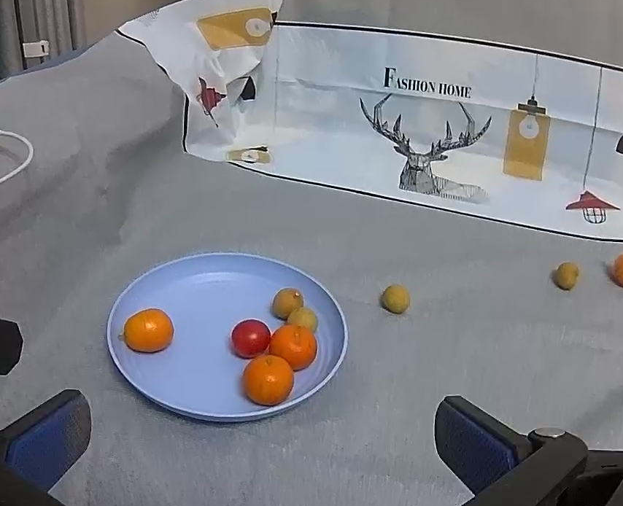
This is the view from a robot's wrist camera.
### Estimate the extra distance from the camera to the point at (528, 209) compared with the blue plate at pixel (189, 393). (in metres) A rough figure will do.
~0.28 m

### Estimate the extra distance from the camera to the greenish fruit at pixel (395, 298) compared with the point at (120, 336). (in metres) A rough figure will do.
~0.08 m

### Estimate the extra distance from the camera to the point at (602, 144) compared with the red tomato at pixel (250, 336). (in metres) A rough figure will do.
~0.26 m

